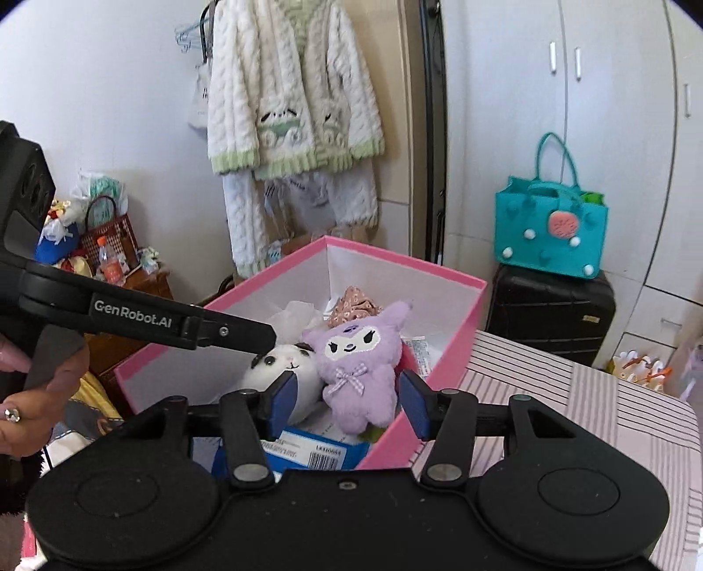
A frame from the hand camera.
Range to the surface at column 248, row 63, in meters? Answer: 0.648 meters.
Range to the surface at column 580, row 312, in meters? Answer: 0.676 meters.
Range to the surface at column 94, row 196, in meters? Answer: 0.851 meters.
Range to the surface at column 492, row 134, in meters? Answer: 0.769 meters.
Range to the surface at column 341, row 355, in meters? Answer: 0.270 meters.
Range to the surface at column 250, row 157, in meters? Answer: 0.752 meters.
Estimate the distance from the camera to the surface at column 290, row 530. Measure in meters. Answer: 0.043 meters.
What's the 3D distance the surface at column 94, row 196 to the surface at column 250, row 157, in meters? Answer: 0.645 meters.
